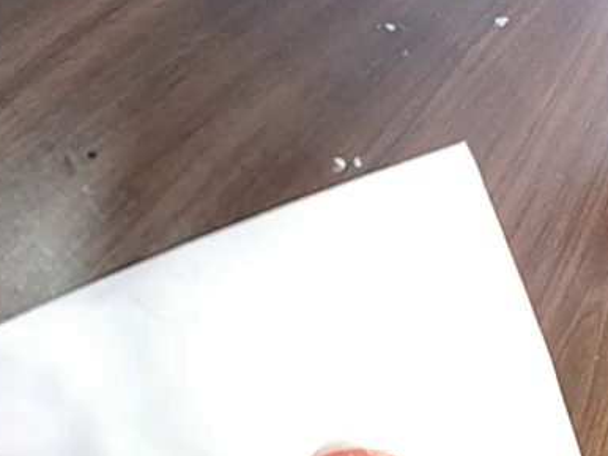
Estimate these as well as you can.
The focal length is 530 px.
depth from camera for the surface at <170, 119>
Report lengths in metres.
0.099m
the depth at the surface at <405, 357>? Report lengths in metres.
0.113m
Depth to the surface at <136, 131>, please. Report lengths in metres.
0.095m
Tell me the distance from the viewpoint to the surface at <63, 161>. Report lengths in metres.
0.086m
Tell me: the surface at <523, 286> or the surface at <429, 343>, which is nearer the camera?
the surface at <429, 343>
How far are the surface at <290, 171> and the surface at <136, 131> from each other? Report lengths in metres.
0.033m
Where along the depth axis is the surface at <290, 171>, counting from the camera? Report lengths in metres.
0.111m
Roughly how far is the surface at <405, 357> from the surface at <523, 286> in the actual scene? Report lengths in metres.
0.052m
